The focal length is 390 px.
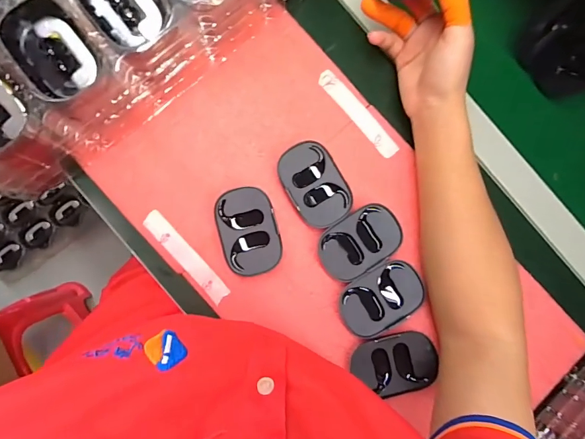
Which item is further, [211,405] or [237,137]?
[237,137]

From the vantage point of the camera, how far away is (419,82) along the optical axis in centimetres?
37.7

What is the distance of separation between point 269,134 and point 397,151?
139 millimetres

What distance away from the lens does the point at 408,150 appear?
1.352 ft

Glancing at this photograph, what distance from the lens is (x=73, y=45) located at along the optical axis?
1.089 feet

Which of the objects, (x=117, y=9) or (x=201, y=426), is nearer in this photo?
(x=201, y=426)

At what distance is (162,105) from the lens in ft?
1.305

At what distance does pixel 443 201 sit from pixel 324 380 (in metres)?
0.199

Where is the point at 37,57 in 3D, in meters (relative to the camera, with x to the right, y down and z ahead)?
(-0.219, -0.139, 0.330)

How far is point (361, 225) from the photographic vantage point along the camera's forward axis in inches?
15.81

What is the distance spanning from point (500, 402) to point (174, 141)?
1.243ft

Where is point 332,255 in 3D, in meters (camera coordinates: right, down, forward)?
(0.040, 0.036, 0.392)

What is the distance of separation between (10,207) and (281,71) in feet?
3.138

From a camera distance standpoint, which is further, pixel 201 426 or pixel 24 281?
pixel 24 281

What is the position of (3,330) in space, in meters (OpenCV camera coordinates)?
(-0.556, 0.214, 0.739)

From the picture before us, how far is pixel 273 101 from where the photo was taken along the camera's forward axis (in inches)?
16.25

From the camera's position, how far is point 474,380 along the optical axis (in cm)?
32.8

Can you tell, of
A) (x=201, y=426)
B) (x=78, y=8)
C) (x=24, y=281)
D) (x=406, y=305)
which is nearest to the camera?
(x=201, y=426)

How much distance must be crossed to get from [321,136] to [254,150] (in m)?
0.073

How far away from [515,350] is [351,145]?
0.245 m

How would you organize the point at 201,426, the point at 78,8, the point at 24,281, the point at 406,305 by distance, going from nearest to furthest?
the point at 201,426, the point at 78,8, the point at 406,305, the point at 24,281

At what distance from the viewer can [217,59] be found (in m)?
0.406

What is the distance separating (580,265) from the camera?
429 mm
